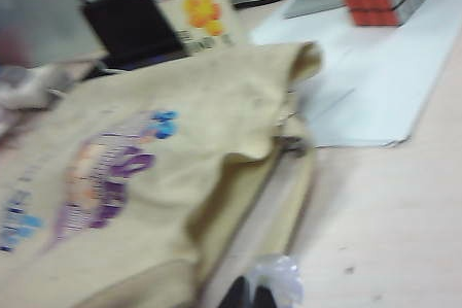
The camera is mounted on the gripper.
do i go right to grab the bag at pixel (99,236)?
Nope.
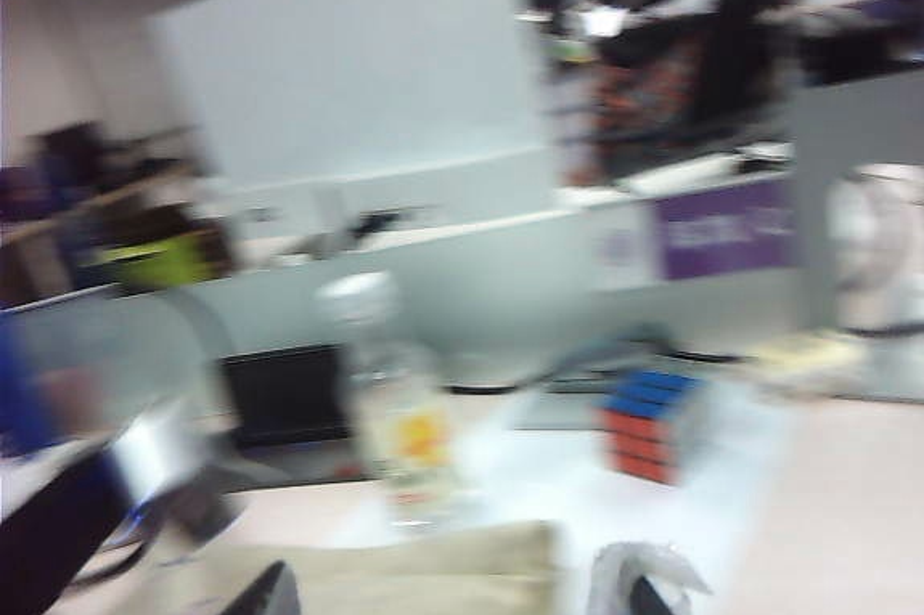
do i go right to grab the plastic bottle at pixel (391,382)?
Nope.
